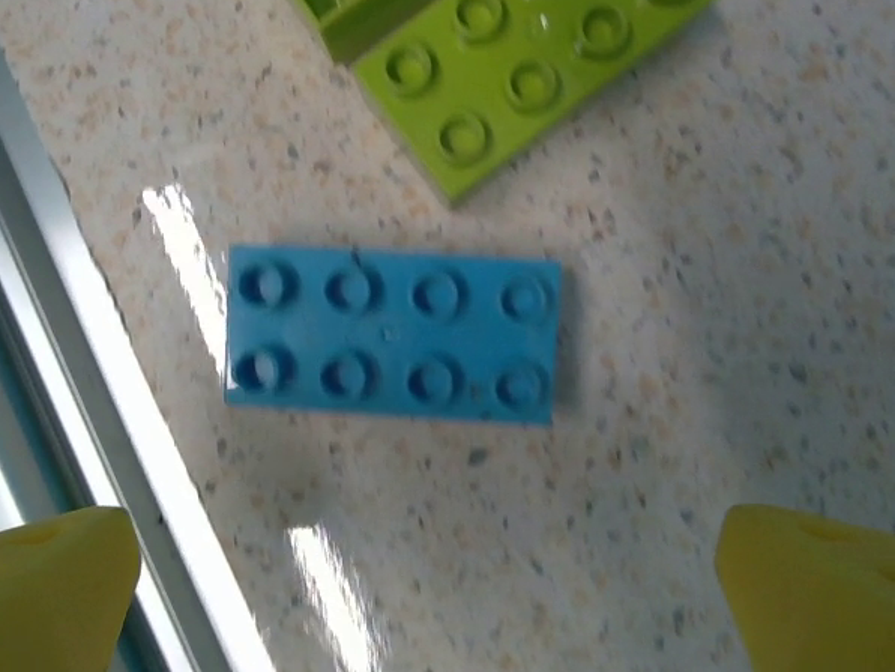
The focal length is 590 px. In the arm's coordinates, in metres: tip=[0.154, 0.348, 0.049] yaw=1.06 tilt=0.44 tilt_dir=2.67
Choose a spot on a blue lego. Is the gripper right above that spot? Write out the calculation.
Blue lego: at (335, 329)
Where the gripper would land: (428, 468)
Error right in the picture ≈ -0.018 m
Error up in the picture ≈ 0.032 m
Picture right, in the arm's axes = (cos(yaw), sin(yaw)) = (cos(1.06), sin(1.06)) = (0.489, 0.872)
Picture up, in the arm's axes = (-sin(yaw), cos(yaw)) = (-0.872, 0.489)
Move = error right × picture right + error up × picture up = -0.018 × (0.489, 0.872) + 0.032 × (-0.872, 0.489) = (-0.037, 0.000) m
Goal = tip + move = (0.154, 0.348) + (-0.037, 0.000) = (0.117, 0.348) m
Distance to move = √((-0.037)² + 0.000²) = 0.037 m
Lined up (within 0.02 m)? 0.037 ≥ 0.02, so no
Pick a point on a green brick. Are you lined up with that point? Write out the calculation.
Green brick: at (536, 29)
Where the gripper would land: (428, 468)
Error right in the picture ≈ 0.021 m
Error up in the picture ≈ 0.087 m
Picture right, in the arm's axes = (cos(yaw), sin(yaw)) = (cos(1.06), sin(1.06)) = (0.489, 0.872)
Picture up, in the arm's axes = (-sin(yaw), cos(yaw)) = (-0.872, 0.489)
Move = error right × picture right + error up × picture up = 0.021 × (0.489, 0.872) + 0.087 × (-0.872, 0.489) = (-0.066, 0.061) m
Goal = tip + move = (0.154, 0.348) + (-0.066, 0.061) = (0.088, 0.409) m
Distance to move = √((-0.066)² + 0.061²) = 0.090 m
Lined up (within 0.02 m)? 0.090 ≥ 0.02, so no
